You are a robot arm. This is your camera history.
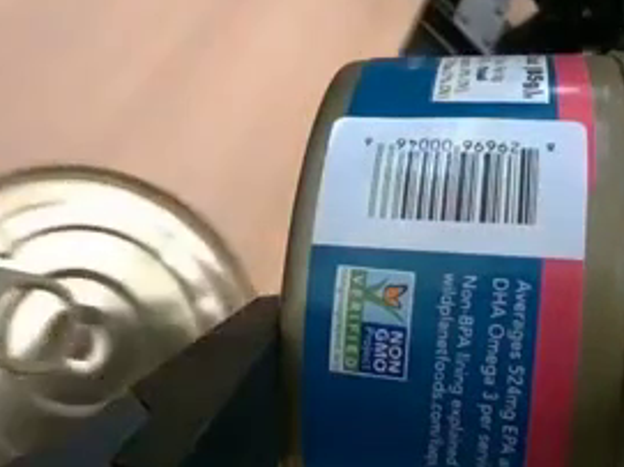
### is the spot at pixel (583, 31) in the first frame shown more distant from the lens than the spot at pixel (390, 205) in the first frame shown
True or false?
true

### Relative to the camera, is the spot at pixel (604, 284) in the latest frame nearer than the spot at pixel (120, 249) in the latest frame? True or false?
true

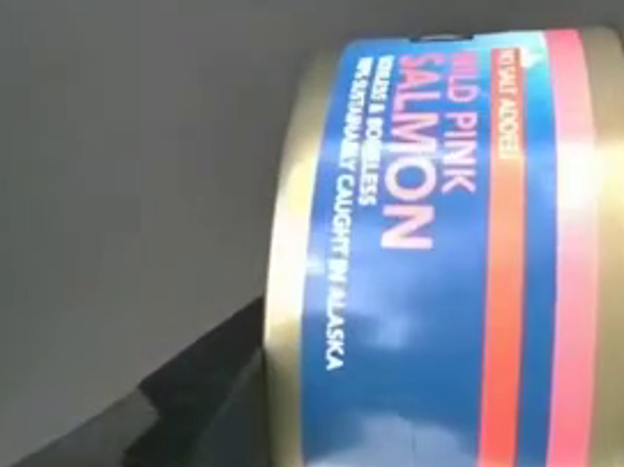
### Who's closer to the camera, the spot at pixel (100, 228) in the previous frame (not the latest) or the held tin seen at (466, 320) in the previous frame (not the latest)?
Of the held tin seen at (466, 320) in the previous frame (not the latest) and the spot at pixel (100, 228) in the previous frame (not the latest), the one nearer the lens is the held tin seen at (466, 320) in the previous frame (not the latest).

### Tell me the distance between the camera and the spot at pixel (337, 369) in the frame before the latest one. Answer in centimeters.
The z-distance from the camera to the spot at pixel (337, 369) in the frame before the latest one is 9.0 cm.

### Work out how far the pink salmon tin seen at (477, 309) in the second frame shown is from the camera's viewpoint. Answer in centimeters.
The camera is separated from the pink salmon tin seen at (477, 309) in the second frame shown by 8.0 cm.

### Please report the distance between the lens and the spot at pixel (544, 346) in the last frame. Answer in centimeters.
The distance from the camera to the spot at pixel (544, 346) in the last frame is 7.8 cm.

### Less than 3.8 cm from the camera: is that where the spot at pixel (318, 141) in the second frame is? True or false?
false

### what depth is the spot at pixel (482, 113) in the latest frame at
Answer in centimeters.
The spot at pixel (482, 113) in the latest frame is at a depth of 8.6 cm.

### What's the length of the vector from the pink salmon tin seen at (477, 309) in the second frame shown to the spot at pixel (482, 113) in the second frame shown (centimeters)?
The pink salmon tin seen at (477, 309) in the second frame shown and the spot at pixel (482, 113) in the second frame shown are 2.3 cm apart.

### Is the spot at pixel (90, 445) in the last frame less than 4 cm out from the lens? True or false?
false

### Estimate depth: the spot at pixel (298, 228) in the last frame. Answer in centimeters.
Measured from the camera, the spot at pixel (298, 228) in the last frame is 8.6 cm away.

